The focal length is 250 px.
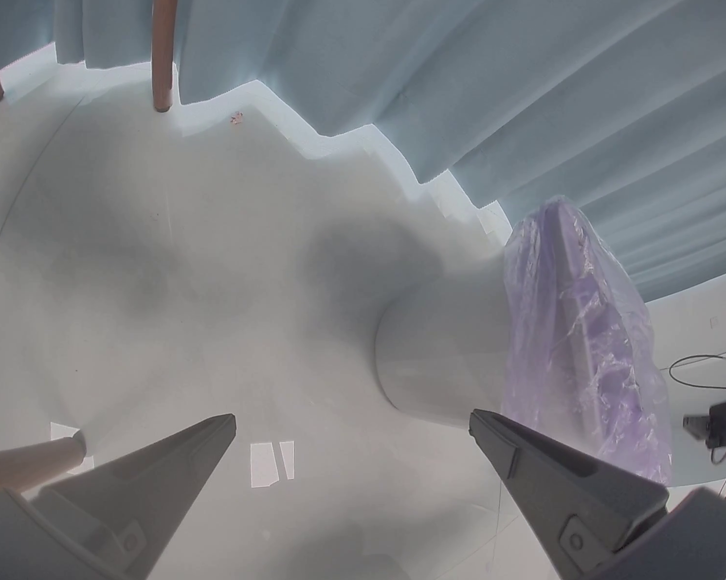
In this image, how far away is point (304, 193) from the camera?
335 millimetres

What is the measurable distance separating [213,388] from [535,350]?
0.889ft

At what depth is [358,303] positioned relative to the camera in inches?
13.24

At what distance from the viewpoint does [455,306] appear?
0.733ft

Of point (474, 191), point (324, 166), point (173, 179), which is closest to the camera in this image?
point (173, 179)

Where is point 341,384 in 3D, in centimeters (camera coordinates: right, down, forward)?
(-2.5, 11.4, 29.1)

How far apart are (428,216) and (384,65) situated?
277 millimetres

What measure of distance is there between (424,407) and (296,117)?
471 mm

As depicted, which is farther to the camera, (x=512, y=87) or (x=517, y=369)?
(x=512, y=87)

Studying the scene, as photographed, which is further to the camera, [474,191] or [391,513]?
[474,191]

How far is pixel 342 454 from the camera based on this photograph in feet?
0.872

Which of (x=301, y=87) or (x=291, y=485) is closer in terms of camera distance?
(x=291, y=485)

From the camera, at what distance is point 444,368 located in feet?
0.730

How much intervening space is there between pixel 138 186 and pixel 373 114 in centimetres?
38.2

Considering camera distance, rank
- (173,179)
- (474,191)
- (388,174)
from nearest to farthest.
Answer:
(173,179) → (388,174) → (474,191)

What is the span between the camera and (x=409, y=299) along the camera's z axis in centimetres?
31.8

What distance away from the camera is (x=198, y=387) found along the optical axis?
0.675ft

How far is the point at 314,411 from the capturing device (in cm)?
26.3

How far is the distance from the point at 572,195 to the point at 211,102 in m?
0.763

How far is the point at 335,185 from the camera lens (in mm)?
369

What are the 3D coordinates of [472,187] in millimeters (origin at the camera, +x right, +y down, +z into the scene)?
(243, -225, 511)

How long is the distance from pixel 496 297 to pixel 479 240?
0.432 metres

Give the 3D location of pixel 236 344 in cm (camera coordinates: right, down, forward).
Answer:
(-13.0, 5.6, 23.8)
